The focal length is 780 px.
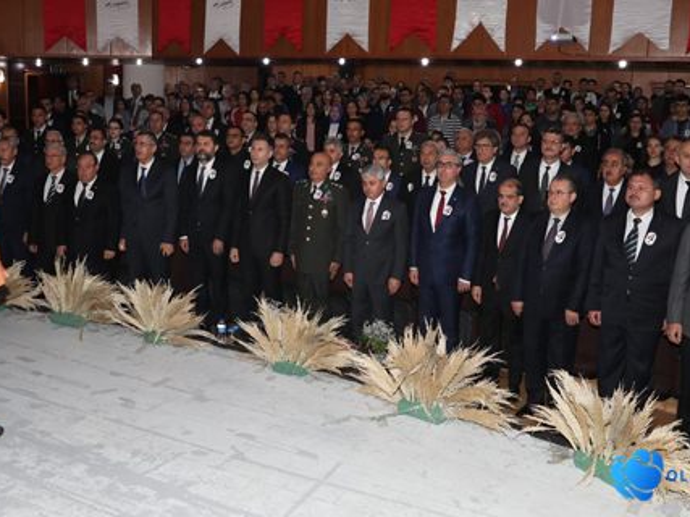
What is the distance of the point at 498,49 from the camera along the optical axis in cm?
1117

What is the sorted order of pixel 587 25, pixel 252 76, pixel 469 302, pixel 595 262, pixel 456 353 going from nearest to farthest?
1. pixel 456 353
2. pixel 595 262
3. pixel 469 302
4. pixel 587 25
5. pixel 252 76

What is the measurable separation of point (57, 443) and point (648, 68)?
12.3m

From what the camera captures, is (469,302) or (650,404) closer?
(650,404)

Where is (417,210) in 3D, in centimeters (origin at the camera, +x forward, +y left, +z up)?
(492, -46, 30)

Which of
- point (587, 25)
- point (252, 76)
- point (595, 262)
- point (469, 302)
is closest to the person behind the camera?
point (595, 262)

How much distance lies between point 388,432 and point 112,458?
990 mm

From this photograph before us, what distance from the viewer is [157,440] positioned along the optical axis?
9.13ft

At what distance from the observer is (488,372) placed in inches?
198

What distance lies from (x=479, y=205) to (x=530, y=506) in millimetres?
2899

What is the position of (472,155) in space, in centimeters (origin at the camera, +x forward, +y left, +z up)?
(663, -109, 88)

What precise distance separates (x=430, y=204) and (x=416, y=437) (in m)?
2.25

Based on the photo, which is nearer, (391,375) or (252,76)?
(391,375)

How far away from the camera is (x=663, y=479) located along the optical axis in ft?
8.17

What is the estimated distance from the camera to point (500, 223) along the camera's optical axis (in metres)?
4.75

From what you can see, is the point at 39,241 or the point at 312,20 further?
the point at 312,20

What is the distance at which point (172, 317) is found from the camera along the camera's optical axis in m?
3.89

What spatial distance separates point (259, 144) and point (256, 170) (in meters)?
0.22

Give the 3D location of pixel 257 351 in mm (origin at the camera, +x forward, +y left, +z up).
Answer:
(3606, 405, -431)

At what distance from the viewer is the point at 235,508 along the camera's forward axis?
236 cm

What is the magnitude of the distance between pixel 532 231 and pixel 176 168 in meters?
3.01

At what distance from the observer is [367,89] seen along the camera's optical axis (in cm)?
1181

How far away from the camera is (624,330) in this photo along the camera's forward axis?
13.5 feet
